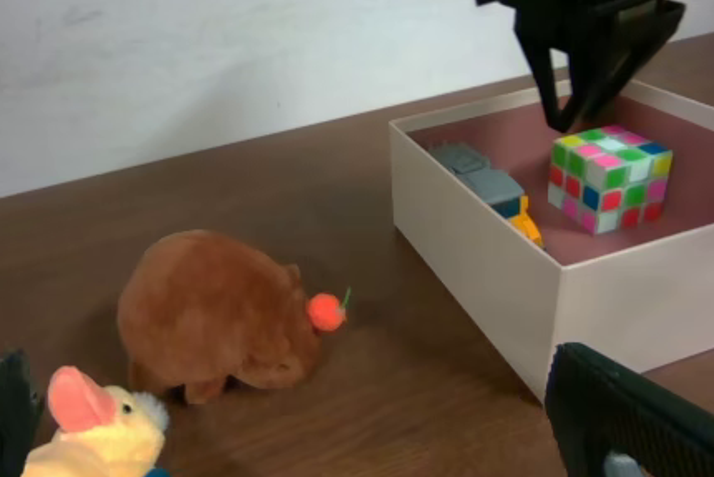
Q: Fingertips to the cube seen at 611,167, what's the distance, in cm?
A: 36.1 centimetres
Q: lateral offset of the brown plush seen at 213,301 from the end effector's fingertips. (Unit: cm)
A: Left 4.4 centimetres
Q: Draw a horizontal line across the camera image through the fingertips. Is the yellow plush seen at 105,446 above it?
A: No
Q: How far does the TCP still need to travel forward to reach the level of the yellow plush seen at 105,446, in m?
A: 0.094 metres
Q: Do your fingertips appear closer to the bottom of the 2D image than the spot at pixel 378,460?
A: No
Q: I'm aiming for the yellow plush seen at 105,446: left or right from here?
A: Left
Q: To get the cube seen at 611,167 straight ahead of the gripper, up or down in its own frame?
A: Down
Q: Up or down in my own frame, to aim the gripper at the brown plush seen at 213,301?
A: Down
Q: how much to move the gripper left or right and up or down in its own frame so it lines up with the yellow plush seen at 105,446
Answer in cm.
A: Left 8.6 centimetres, down 14.0 centimetres
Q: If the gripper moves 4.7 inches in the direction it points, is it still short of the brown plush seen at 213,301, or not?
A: Yes
